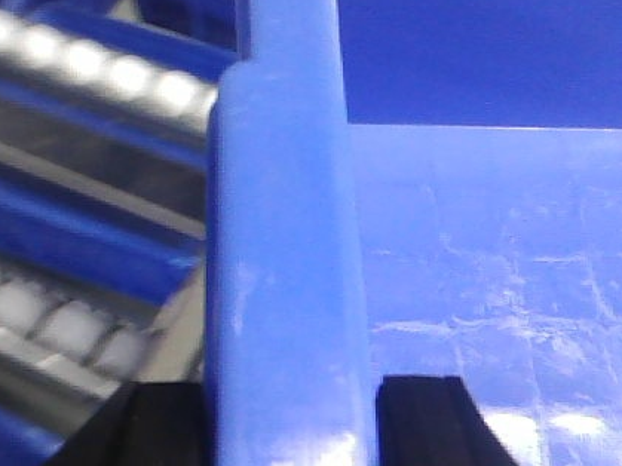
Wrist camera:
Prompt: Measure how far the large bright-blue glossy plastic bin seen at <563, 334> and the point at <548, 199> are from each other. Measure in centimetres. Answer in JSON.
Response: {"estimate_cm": 5.8}

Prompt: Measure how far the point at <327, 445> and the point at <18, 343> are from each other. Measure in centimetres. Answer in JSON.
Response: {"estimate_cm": 35.7}

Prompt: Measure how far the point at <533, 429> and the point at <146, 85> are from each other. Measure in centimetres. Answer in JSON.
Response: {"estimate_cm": 33.3}

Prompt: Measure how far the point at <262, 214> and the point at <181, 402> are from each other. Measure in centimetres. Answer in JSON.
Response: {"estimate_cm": 2.9}

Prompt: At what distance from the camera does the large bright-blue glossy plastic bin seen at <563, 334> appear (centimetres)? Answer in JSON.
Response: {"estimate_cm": 28.7}

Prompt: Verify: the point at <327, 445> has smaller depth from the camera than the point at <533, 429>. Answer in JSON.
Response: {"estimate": true}

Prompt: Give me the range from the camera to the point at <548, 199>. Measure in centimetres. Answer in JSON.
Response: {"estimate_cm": 31.3}

